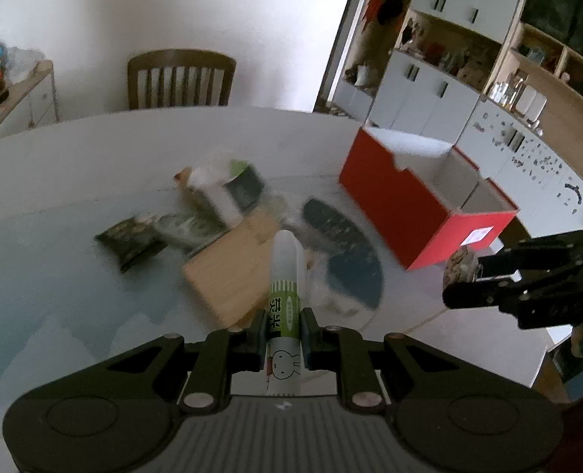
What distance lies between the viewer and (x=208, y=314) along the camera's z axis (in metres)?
0.263

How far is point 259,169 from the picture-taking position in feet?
1.521

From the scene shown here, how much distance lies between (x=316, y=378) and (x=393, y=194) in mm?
266

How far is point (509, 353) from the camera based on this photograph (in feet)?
1.034

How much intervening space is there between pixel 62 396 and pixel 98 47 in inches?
51.08

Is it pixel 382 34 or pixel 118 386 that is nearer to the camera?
pixel 118 386

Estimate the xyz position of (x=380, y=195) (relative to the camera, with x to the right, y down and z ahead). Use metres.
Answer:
(0.132, -0.062, 0.408)

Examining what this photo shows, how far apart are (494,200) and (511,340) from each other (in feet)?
0.915

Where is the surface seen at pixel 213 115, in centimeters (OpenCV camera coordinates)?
(-16.9, -26.8, 57.4)

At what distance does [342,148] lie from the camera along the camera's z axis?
1.988ft

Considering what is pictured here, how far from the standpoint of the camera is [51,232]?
0.268m

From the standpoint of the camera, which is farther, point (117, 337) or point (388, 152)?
point (388, 152)

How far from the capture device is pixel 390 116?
2442 mm

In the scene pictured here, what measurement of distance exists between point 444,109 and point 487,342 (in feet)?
7.209

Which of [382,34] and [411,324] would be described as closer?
[411,324]

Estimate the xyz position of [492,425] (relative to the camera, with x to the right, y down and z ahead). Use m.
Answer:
(0.044, 0.040, 0.040)

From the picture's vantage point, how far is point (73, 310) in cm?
21.8

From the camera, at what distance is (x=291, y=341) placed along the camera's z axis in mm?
138

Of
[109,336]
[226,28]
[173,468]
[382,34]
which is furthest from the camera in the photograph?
[382,34]

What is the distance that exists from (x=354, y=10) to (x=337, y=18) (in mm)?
1878

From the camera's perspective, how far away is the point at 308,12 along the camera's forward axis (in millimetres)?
1034

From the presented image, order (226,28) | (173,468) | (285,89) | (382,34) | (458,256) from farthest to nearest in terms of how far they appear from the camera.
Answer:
(382,34) > (285,89) > (226,28) > (458,256) > (173,468)

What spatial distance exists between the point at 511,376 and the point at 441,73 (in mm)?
2366
